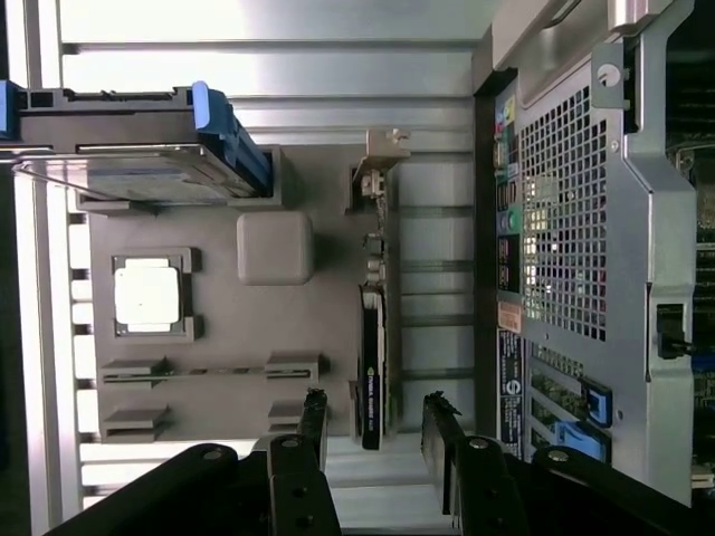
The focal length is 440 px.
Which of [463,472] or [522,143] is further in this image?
[522,143]

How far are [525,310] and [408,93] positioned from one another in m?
0.17

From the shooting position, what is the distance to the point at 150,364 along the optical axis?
0.29 meters

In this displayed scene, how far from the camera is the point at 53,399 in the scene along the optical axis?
316 millimetres

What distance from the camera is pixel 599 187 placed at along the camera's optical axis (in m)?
0.18

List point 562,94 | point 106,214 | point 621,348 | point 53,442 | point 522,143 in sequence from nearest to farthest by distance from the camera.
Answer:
point 621,348 < point 562,94 < point 522,143 < point 106,214 < point 53,442

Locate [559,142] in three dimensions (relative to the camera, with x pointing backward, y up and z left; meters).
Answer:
(-0.218, 0.065, -0.101)

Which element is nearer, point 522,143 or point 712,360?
point 522,143

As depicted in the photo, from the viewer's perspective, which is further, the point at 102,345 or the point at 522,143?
the point at 102,345

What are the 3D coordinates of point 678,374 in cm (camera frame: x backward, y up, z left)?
(-15.5, -3.6, -11.5)

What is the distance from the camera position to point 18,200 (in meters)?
0.31

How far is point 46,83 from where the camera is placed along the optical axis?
30.8 cm

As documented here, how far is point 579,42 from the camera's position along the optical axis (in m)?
0.23

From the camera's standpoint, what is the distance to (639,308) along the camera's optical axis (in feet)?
0.52

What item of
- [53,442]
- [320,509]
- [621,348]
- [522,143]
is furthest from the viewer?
[53,442]

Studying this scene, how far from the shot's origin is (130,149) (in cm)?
16.3

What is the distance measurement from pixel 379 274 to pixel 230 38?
0.682 feet

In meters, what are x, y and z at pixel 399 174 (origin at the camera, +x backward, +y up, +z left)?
(-0.320, 0.072, -0.031)

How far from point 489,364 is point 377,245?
0.13 meters

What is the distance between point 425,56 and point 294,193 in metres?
0.14

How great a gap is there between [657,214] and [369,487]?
10.56 inches

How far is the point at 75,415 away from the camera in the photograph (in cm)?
31.7

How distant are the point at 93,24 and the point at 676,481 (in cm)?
42.1
